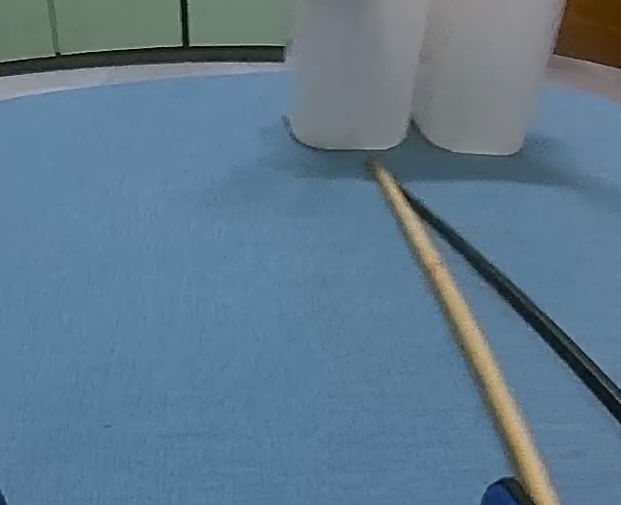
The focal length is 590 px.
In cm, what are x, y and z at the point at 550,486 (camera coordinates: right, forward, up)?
(7.5, 16.0, -6.8)

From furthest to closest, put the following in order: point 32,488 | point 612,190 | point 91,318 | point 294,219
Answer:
point 612,190
point 294,219
point 91,318
point 32,488

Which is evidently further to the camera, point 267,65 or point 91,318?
point 267,65

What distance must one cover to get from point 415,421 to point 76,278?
14.3cm

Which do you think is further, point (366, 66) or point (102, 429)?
point (366, 66)

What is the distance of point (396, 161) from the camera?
319 millimetres

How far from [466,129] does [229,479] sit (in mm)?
244

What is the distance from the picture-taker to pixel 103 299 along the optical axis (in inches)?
8.49

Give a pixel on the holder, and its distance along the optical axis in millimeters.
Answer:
(437, 34), 293 millimeters

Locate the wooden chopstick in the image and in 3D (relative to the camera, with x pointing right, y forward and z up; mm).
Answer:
[464, 322], at (57, 211, -25)

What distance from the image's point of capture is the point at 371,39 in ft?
0.925

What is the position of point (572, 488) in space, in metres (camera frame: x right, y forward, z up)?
(0.083, 0.160, -0.069)

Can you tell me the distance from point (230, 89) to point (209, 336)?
231 millimetres

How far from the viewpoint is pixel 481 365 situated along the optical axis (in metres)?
0.195

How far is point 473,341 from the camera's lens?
0.667ft

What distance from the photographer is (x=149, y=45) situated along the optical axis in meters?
1.959

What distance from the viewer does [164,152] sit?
1.027 feet

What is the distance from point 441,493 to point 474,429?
28 mm

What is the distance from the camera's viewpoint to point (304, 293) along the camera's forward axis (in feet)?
0.737

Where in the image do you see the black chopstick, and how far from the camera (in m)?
[574,350], 0.204 m
